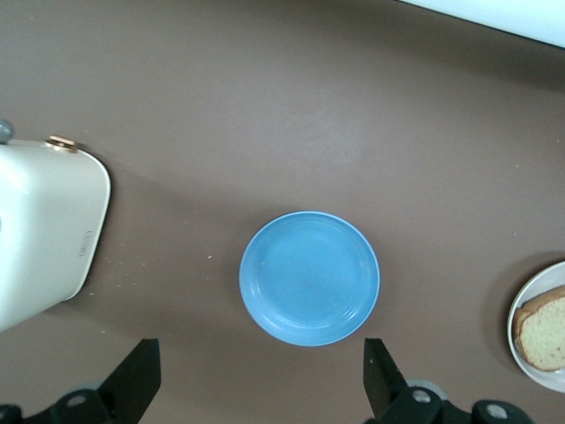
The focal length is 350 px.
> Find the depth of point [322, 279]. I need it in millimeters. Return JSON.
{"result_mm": 506}
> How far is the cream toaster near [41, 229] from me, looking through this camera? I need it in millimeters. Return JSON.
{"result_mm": 386}
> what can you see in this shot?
there's a blue plate, a white plate with a slice of bread, part of a cream-coloured toaster, a white edge at the top right and two black gripper fingers.
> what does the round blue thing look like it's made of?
it looks like smooth, slightly shiny plastic or glazed ceramic.
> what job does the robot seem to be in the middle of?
it seems to be handling bread, maybe moving it between a plate and the toaster.
